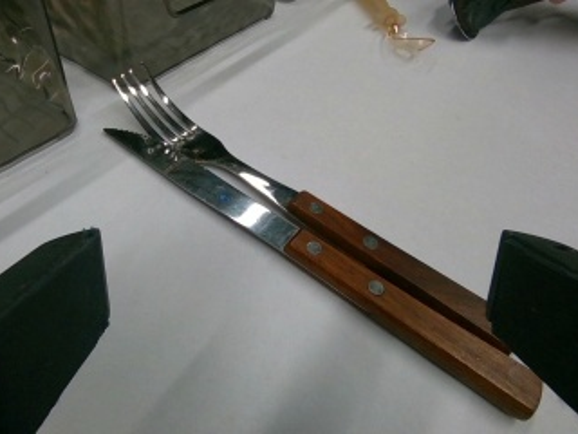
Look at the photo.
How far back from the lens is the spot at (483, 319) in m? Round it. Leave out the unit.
0.15
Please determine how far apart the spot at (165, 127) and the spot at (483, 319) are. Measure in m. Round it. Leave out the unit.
0.16
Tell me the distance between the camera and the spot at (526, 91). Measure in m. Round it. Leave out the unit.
0.29
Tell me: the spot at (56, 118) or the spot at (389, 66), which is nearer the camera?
spot at (56, 118)
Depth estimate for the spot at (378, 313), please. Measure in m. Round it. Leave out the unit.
0.15
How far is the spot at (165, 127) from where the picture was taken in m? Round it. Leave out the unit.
0.19
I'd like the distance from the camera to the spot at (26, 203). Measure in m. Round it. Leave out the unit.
0.15
